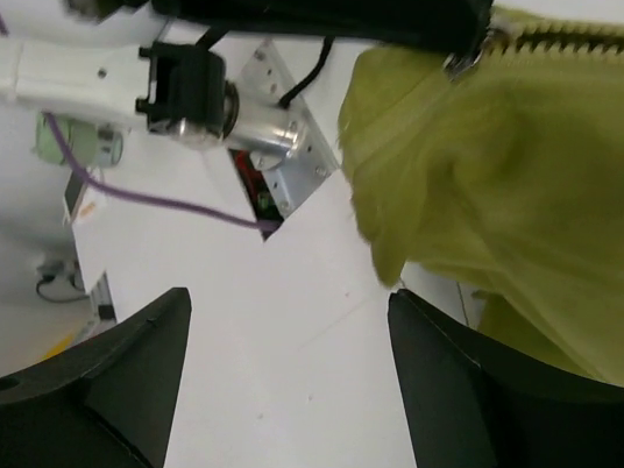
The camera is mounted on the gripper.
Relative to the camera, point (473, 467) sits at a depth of eight centimetres.
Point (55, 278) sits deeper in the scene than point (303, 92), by sixty-seven centimetres.
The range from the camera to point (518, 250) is fifteen centimetres.
